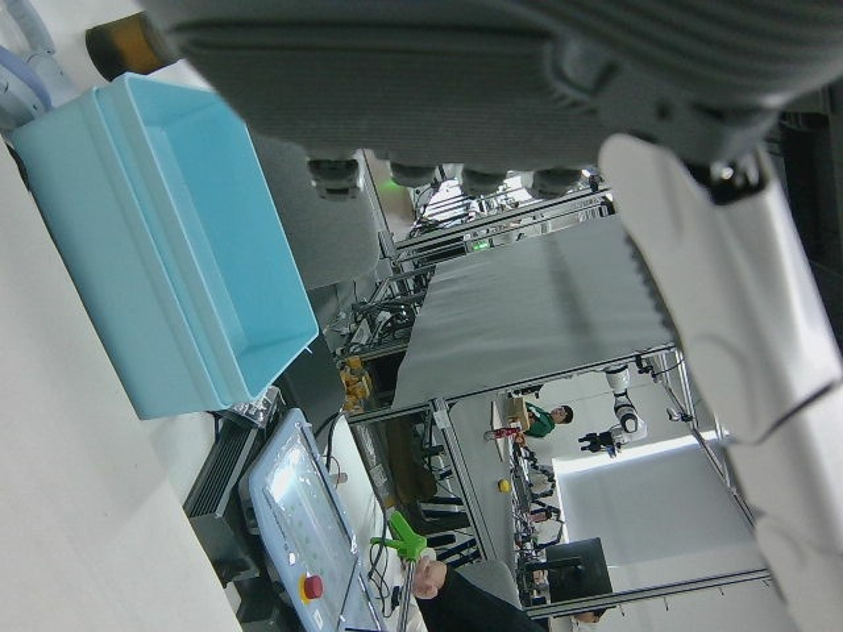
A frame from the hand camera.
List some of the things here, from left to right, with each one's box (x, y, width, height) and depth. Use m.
- light blue plastic bin: [13, 75, 304, 344], 0.547 m
- red emergency stop button: [300, 575, 24, 25], 0.791 m

